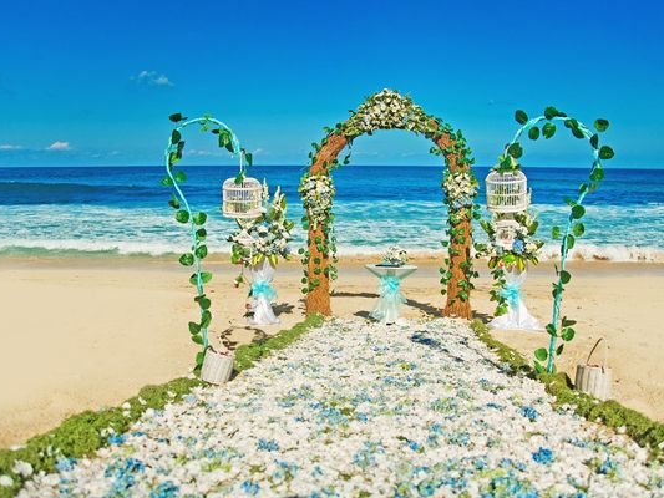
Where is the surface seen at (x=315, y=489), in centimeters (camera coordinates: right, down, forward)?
(-11, 160, 443)

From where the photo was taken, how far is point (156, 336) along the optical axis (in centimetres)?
937

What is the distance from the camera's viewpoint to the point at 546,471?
4792 millimetres

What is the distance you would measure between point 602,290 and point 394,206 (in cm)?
2053

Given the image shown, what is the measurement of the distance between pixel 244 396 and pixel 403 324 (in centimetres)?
396

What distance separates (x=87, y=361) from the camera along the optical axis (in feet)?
26.5

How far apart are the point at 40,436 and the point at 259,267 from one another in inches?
204

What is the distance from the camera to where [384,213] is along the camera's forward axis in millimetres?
30443

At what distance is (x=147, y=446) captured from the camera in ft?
17.0

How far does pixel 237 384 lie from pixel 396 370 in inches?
70.3

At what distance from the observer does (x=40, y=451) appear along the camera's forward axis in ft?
15.5

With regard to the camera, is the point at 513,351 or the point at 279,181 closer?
the point at 513,351

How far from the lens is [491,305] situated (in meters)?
11.8

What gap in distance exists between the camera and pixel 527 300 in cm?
1263

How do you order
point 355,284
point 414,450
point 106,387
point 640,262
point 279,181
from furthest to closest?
point 279,181, point 640,262, point 355,284, point 106,387, point 414,450

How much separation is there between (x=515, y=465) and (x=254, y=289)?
583 cm

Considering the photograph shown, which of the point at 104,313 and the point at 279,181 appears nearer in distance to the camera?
the point at 104,313

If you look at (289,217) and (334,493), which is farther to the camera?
(289,217)

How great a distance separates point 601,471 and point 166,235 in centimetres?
1950

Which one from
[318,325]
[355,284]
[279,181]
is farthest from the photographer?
[279,181]

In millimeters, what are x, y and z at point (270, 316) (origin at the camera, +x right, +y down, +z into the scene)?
(-930, 1035, 10144)

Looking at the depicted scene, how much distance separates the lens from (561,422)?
5798mm

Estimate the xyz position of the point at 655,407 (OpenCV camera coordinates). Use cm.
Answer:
(323, 158, 668)
